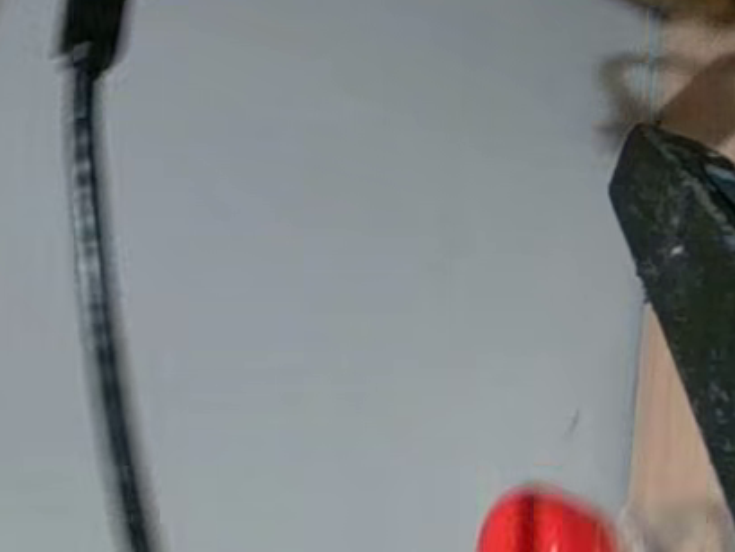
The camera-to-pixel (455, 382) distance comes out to 58.9 cm.
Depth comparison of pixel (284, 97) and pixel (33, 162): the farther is pixel (284, 97).
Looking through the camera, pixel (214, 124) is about 54.7 cm away.
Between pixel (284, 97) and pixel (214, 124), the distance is 4.4 cm.
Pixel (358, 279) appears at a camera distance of 57.2 cm.
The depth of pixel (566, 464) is 61.8 cm.
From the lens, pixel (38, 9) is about 50.8 cm away.
